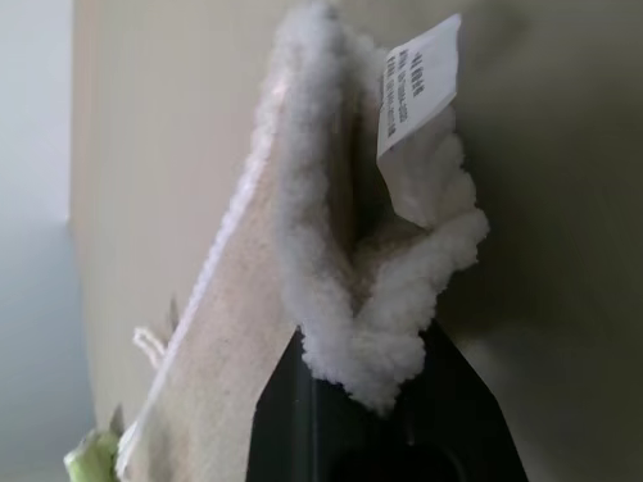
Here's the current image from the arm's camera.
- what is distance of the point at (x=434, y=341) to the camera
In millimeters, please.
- 66 mm
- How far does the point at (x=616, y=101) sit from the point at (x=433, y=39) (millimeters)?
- 29 mm
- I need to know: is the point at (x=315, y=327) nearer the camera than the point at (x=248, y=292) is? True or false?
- True
